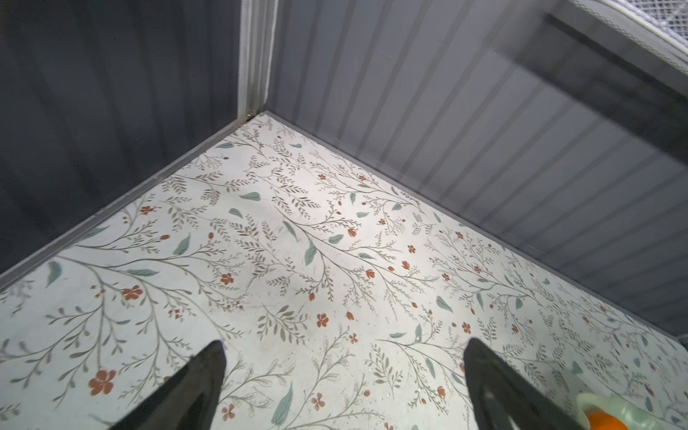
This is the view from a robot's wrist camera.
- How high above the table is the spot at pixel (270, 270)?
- Its height is 0.0 centimetres.
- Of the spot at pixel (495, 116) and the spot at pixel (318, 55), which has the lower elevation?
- The spot at pixel (318, 55) is lower.
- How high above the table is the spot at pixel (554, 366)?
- Its height is 0.0 centimetres.
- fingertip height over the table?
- The drop is 20.8 centimetres.
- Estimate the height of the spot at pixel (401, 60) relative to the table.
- Its height is 19.6 centimetres.
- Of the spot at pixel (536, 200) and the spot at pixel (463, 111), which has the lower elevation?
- It's the spot at pixel (536, 200).
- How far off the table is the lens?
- It's 30.6 centimetres up.
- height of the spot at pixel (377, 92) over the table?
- It's 13.0 centimetres up.
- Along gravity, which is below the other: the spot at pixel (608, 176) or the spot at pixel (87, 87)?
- The spot at pixel (87, 87) is lower.
